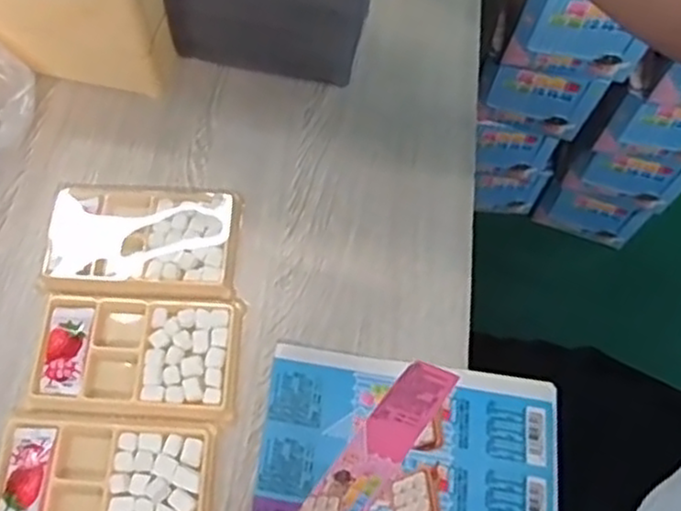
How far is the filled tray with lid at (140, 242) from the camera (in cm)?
48.5
